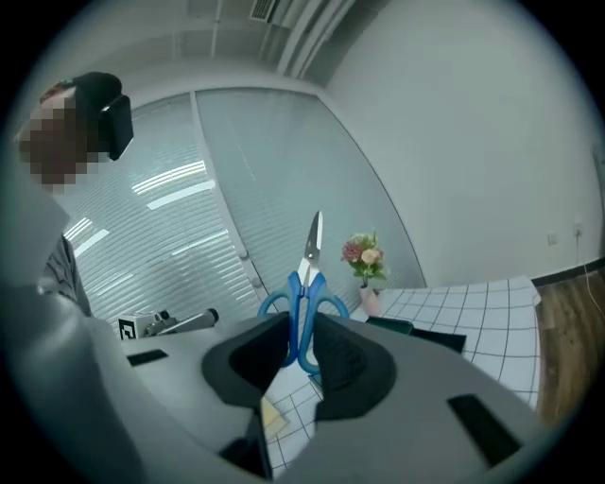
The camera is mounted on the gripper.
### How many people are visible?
There is one person visible.

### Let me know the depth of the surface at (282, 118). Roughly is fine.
76 cm

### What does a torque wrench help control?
How tightly a bolt is turned.

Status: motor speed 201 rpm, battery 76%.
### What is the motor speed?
The motor speed is 201 rpm.

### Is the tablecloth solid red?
No, it's white with dark grid lines.

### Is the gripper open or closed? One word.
Closed

